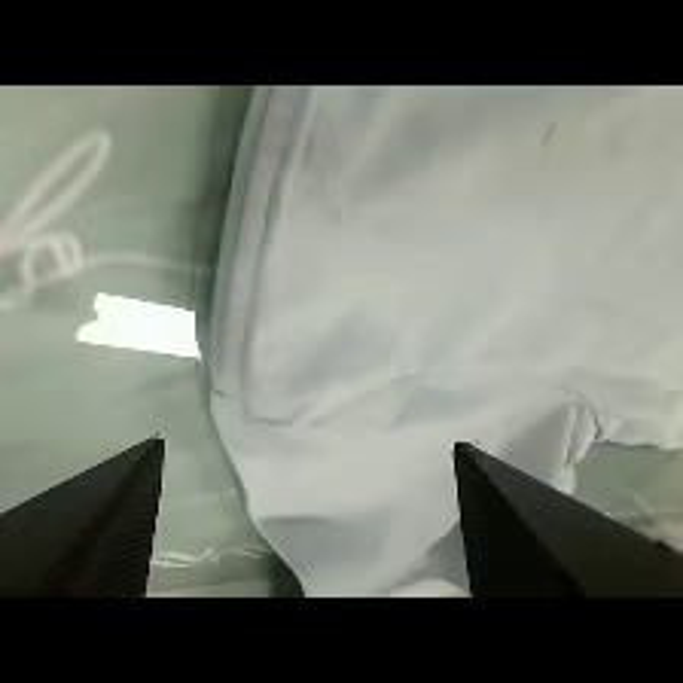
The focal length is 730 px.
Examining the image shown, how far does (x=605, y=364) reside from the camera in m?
0.34

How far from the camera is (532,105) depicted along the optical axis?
0.679 ft

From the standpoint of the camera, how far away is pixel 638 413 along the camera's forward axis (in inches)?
15.44

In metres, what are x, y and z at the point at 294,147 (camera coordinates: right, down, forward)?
(-0.006, -0.050, 0.178)

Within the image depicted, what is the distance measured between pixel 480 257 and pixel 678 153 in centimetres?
8.5

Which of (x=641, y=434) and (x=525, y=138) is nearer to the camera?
(x=525, y=138)

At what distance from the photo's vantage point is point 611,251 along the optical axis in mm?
277

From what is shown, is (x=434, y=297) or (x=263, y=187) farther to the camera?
(x=434, y=297)

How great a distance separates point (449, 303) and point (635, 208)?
0.08 m

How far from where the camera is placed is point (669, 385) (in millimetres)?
387

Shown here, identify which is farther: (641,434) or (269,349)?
(641,434)

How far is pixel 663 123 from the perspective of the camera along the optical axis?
0.24 m

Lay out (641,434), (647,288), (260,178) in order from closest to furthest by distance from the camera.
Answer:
(260,178) < (647,288) < (641,434)

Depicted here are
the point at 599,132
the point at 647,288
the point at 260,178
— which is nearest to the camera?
the point at 260,178

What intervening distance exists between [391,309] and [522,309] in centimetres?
6.4

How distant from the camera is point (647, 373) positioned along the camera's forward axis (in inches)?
14.36

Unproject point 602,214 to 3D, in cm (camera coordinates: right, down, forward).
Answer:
(10.0, -4.9, 25.9)

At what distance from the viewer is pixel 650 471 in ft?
1.51

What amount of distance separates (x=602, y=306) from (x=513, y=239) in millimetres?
79

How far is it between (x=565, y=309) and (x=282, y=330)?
0.13 meters

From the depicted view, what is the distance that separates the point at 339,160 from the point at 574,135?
0.278 feet

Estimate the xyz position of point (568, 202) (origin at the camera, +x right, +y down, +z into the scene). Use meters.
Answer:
(0.084, -0.050, 0.245)

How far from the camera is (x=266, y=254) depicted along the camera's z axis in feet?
0.64
